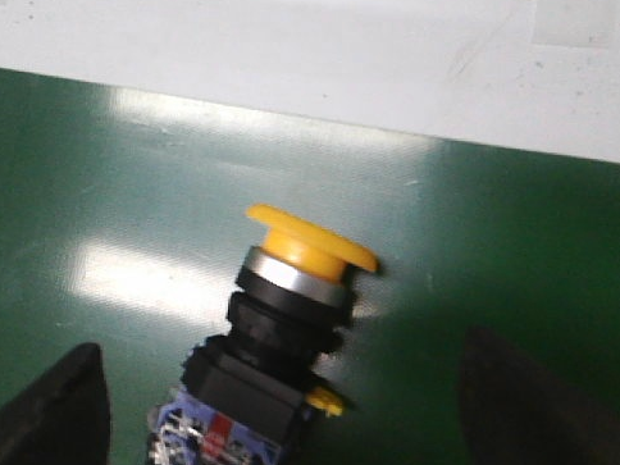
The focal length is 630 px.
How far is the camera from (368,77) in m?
0.267

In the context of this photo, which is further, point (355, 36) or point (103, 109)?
point (355, 36)

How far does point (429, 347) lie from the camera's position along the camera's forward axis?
0.592 feet

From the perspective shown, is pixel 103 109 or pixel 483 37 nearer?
pixel 103 109

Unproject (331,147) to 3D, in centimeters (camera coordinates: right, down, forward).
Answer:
(0.6, -2.6, 19.3)

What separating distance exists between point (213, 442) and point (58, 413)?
7.1 cm

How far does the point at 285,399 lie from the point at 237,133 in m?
0.086

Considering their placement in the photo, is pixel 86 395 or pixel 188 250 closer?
pixel 86 395

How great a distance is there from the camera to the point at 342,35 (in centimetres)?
27.3

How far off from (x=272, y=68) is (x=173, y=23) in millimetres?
54

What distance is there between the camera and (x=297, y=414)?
158 millimetres

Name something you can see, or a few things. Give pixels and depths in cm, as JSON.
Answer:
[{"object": "green belt", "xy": [26, 203], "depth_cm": 20.4}]

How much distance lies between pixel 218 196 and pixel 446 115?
0.111 m

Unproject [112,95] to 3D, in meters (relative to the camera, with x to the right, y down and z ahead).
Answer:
(-0.066, -0.046, 0.207)

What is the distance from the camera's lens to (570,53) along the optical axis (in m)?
0.258

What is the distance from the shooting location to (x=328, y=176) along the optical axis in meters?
0.192

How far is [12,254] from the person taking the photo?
202 millimetres

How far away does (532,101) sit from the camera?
0.837 ft
